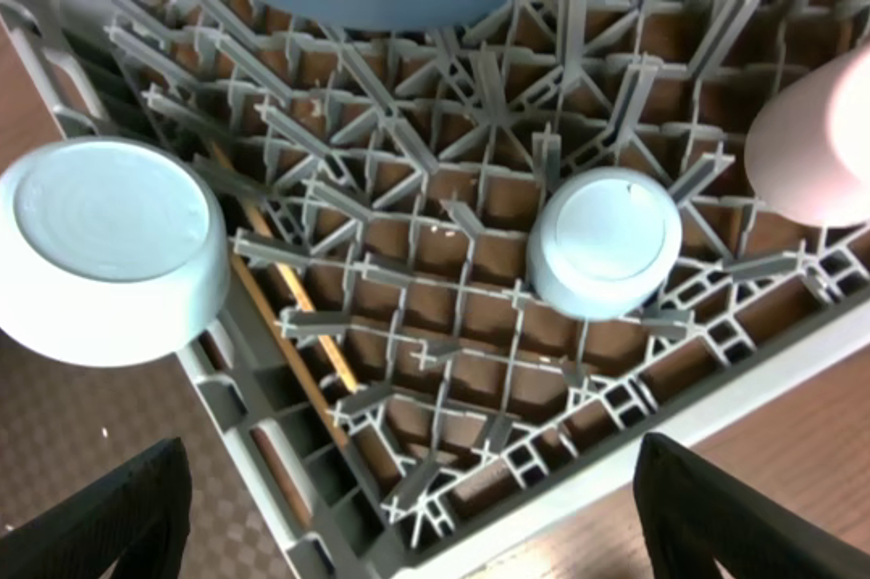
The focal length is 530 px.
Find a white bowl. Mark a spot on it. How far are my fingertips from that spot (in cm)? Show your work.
Where the fingertips would meet: pixel (415, 480), depth ~ 9.5 cm
White bowl: pixel (100, 250), depth ~ 23.2 cm
Forward = object depth - fingertip depth = 23.2 - 9.5 = 13.7 cm
Right of the fingertips ~ -14.0 cm
Down from the fingertips ~ -5.1 cm
Distance = sqrt(forward**2 + right**2 + down**2) = sqrt(13.7**2 + (-14.0)**2 + (-5.1)**2) = 20.2 cm
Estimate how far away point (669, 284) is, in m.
0.30
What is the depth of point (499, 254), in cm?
33.3
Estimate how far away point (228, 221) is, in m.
0.37
